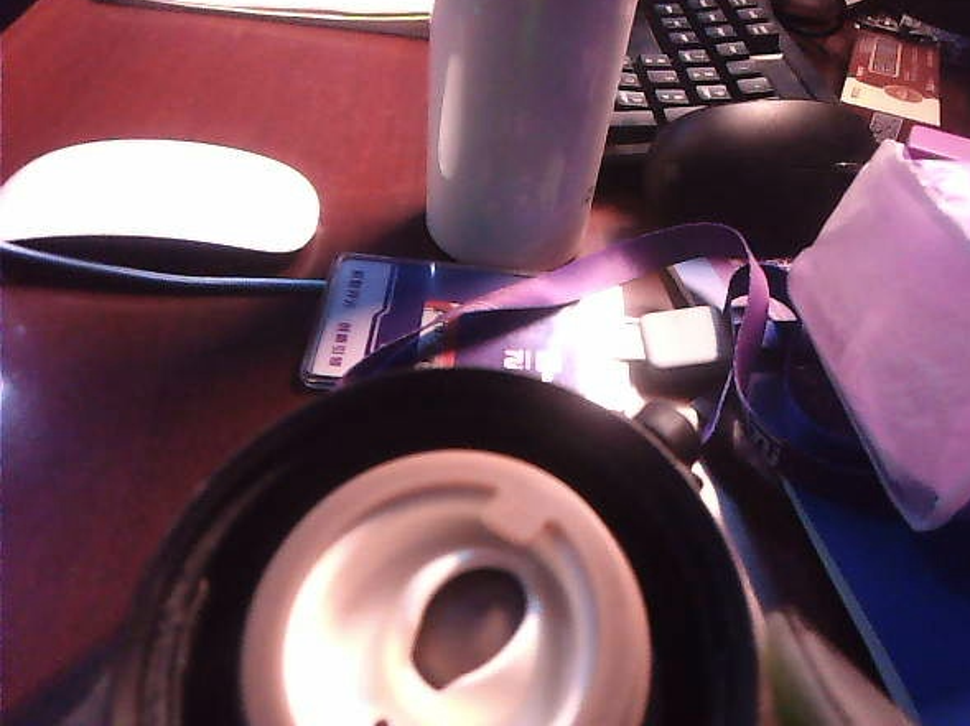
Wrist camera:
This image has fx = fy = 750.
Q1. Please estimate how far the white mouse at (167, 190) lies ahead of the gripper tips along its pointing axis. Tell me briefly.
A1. About 19.5cm, forward only.

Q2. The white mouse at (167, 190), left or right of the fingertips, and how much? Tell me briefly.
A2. 12.9cm to the left, approximately.

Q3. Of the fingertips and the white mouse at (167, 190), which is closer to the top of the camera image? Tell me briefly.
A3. The white mouse at (167, 190) is closer to the top edge than the fingertips.

